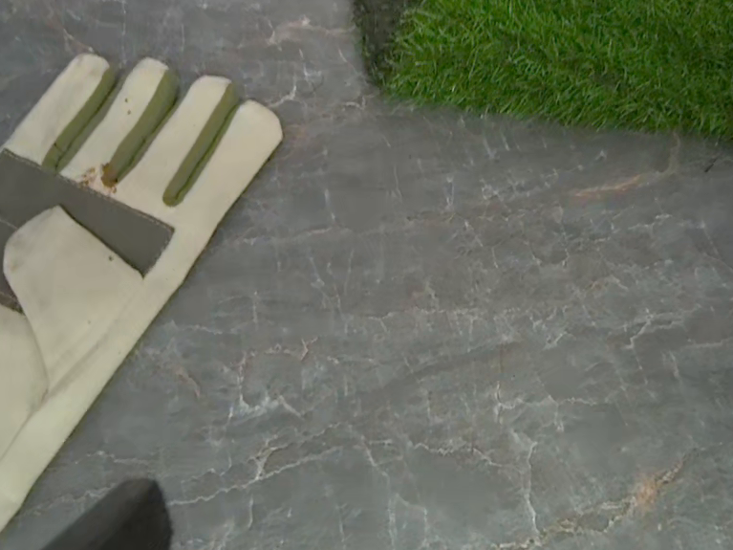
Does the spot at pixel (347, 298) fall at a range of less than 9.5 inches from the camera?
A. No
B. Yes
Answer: A
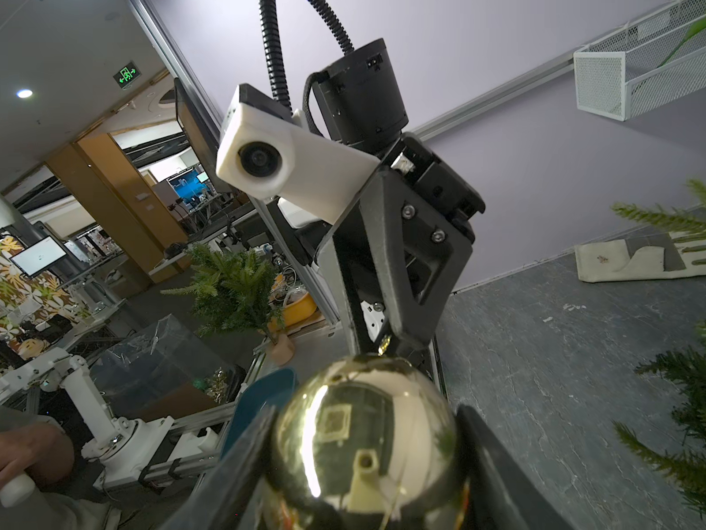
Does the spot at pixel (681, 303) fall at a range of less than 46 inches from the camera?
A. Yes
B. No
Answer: A
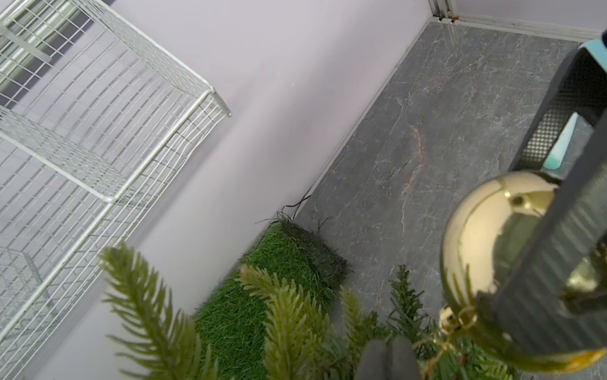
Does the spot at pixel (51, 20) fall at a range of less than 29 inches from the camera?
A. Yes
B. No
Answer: A
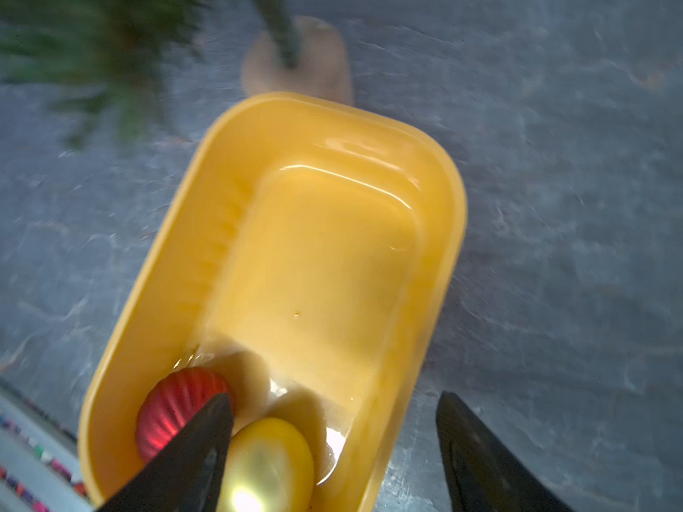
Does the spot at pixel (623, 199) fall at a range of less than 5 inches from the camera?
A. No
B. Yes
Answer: A
